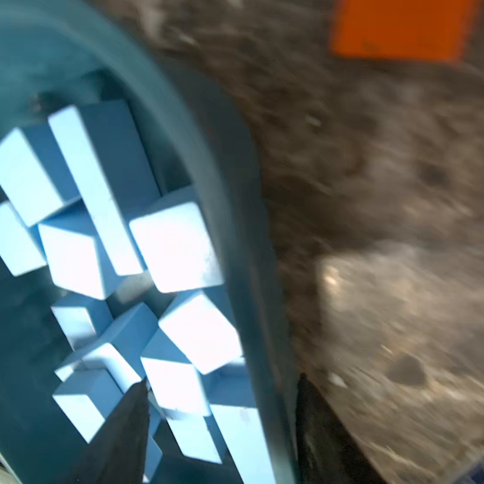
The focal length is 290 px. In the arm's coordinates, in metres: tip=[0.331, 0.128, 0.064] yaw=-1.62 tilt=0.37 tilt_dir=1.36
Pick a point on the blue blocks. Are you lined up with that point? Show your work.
Blue blocks: pixel (108, 212)
Going straight down, the gripper lands at: (258, 300)
Offset right in the image ~ -0.047 m
Offset up in the image ~ 0.047 m
Image right, in the arm's axes = (cos(yaw), sin(yaw)) = (cos(-1.62), sin(-1.62)) = (-0.049, -0.999)
Image up, in the arm's axes = (-sin(yaw), cos(yaw)) = (0.999, -0.049)
Move = offset right * image right + offset up * image up = -0.047 * (-0.049, -0.999) + 0.047 * (0.999, -0.049) = (0.049, 0.045) m
New position = tip + move = (0.331, 0.128) + (0.049, 0.045) = (0.380, 0.173) m
Distance to move = sqrt(0.049**2 + 0.045**2) = 0.067 m
Lined up (within 0.02 m)? 0.067 >= 0.02, so no
